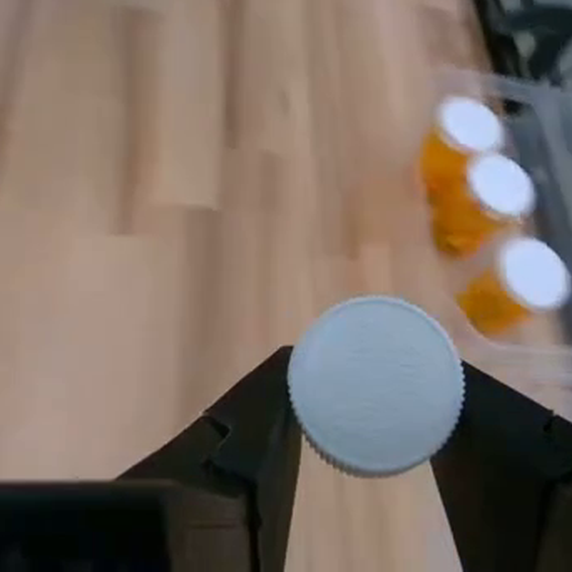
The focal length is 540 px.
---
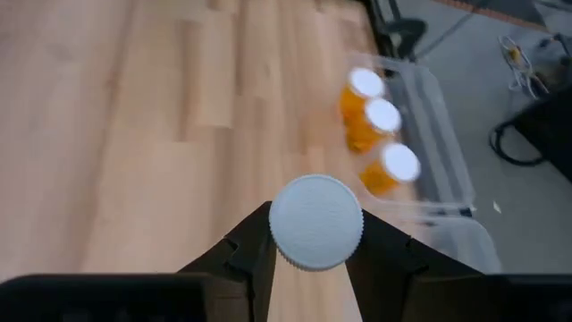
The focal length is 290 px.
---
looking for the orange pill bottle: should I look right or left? Right
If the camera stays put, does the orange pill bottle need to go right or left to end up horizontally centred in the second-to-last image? Left
